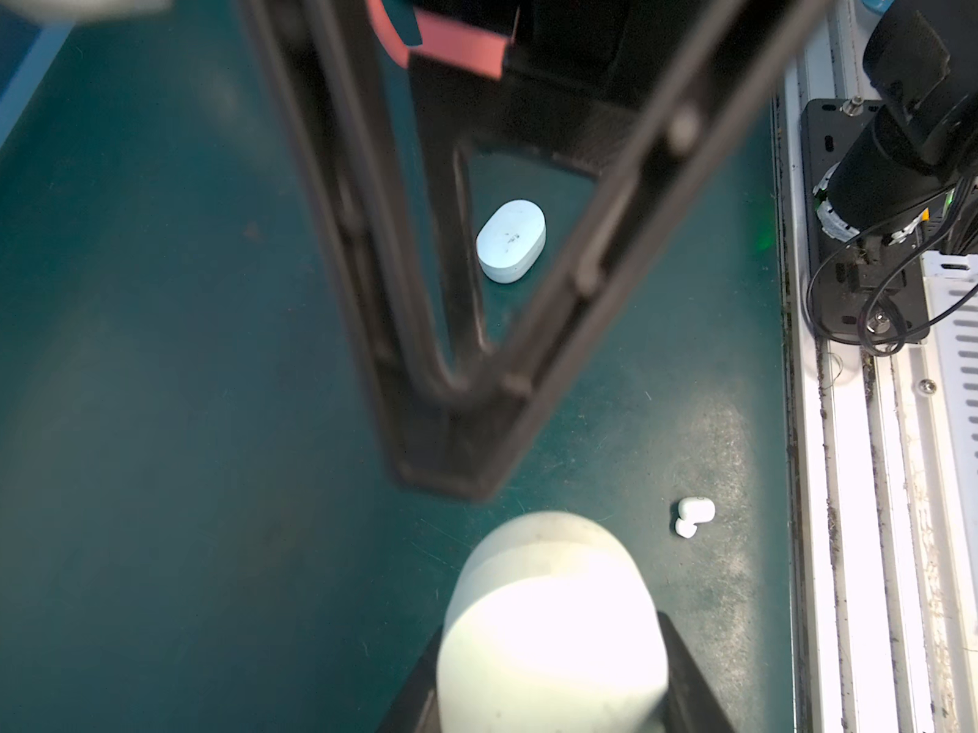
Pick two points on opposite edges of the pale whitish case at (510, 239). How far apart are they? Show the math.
Physical span ≈ 4.6 cm
Edge pixels: (486, 222), (536, 259)
Span in pixels = √((536 - 486)² + (259 - 222)²) = 62 px
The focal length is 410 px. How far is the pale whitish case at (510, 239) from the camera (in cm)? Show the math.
Depth = focal length × physical span / span in pixels = 410 × 4.6 / 62 = 30.4 cm
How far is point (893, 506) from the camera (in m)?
0.258
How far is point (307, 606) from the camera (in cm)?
25.8
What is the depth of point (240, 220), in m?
0.346
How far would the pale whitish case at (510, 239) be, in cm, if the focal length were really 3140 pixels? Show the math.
Depth = focal length × physical span / span in pixels = 3140 × 4.6 / 62 = 233.0 cm
